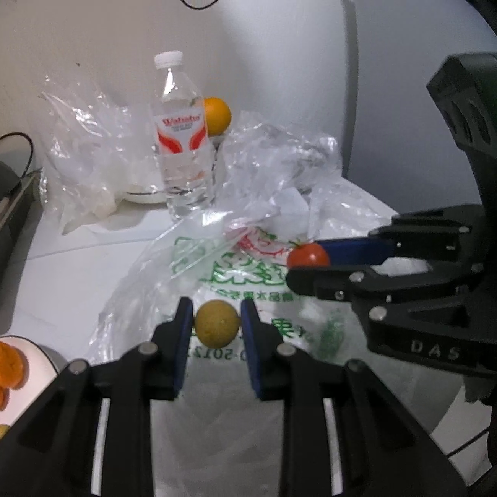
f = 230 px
Work out whether the small yellow fruit at pixel (217, 321) or the red tomato at pixel (311, 254) is the more distant one. Use a full sentence. -> Between the small yellow fruit at pixel (217, 321) and the red tomato at pixel (311, 254), the greater distance from the camera belongs to the red tomato.
Measured side to side, is the small yellow fruit at pixel (217, 321) larger than 0.01 metres? -> Yes
